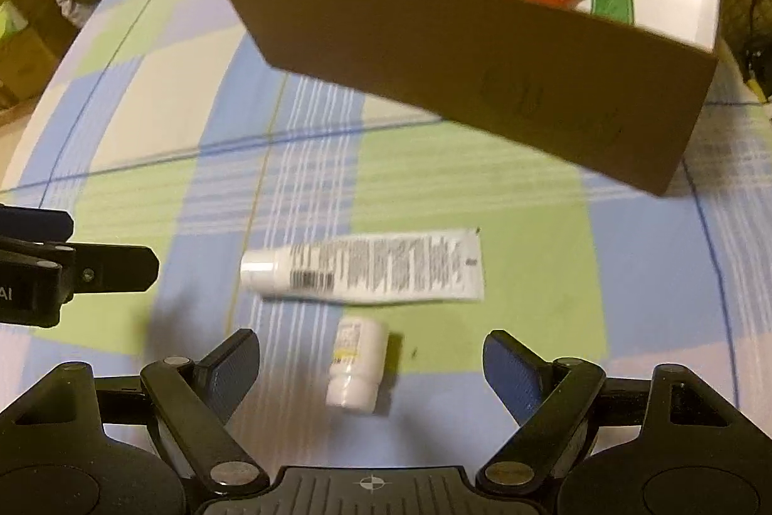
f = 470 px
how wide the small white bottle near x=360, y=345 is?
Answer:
Approximately 0.026 meters
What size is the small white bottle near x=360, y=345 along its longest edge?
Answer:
Approximately 0.047 meters
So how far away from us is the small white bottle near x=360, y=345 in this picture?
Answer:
Approximately 0.231 meters
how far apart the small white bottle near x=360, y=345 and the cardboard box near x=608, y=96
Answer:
Approximately 0.179 meters
